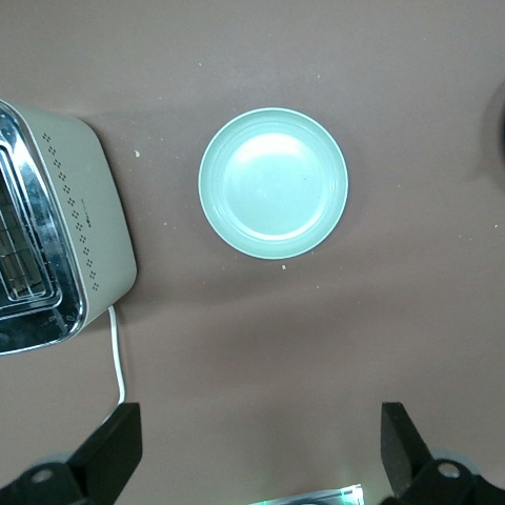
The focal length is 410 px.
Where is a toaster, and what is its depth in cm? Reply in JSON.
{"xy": [31, 178], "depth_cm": 37.9}
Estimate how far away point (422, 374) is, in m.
0.636
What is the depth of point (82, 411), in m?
0.627
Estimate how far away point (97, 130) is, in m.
0.542
